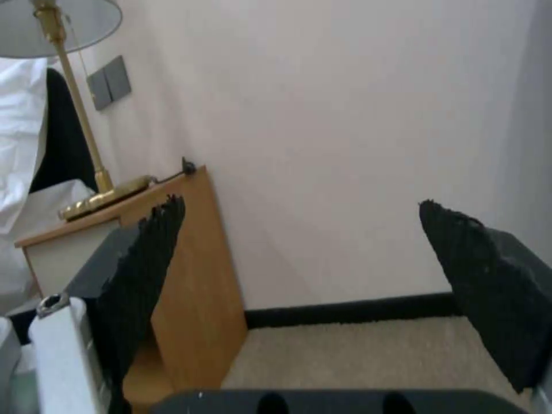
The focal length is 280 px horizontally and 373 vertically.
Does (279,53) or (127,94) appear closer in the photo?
(279,53)

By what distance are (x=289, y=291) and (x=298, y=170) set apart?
288 millimetres

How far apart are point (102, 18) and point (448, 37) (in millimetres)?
847

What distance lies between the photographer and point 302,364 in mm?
742

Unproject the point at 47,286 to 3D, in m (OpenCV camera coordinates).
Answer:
(-0.600, 0.150, 0.733)

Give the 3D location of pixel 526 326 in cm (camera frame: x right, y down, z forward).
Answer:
(6.4, 2.2, 7.1)

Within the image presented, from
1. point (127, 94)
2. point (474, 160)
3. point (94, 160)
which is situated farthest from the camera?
point (127, 94)

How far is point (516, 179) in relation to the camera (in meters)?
0.59

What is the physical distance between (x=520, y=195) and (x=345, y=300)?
1.460ft

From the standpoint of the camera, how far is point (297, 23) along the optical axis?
2.251 feet

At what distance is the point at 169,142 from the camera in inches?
35.93

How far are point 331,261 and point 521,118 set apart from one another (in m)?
0.48

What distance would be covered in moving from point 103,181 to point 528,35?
99.7cm

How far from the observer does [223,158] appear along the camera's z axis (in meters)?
0.85

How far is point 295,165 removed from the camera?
0.77m

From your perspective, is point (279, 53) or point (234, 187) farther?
point (234, 187)

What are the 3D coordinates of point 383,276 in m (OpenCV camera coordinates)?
(0.289, 0.134, 0.750)

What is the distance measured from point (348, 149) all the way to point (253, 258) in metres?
0.39

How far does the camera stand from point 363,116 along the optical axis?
26.73 inches

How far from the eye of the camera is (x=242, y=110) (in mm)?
792

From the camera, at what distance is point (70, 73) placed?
72.7cm

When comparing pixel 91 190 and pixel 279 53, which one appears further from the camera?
pixel 91 190

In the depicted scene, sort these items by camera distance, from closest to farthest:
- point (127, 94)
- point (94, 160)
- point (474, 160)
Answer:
1. point (474, 160)
2. point (94, 160)
3. point (127, 94)
